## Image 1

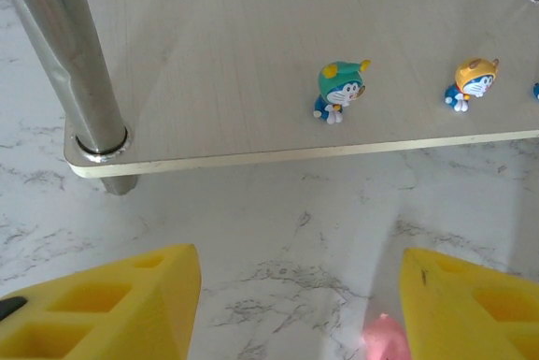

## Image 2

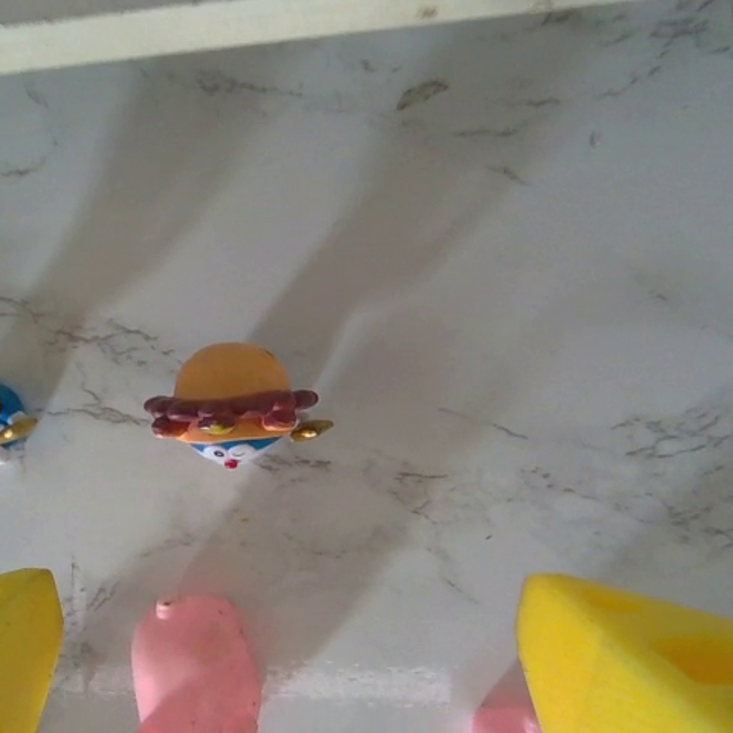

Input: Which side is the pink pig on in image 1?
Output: Right
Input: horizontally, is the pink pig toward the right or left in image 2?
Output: Left
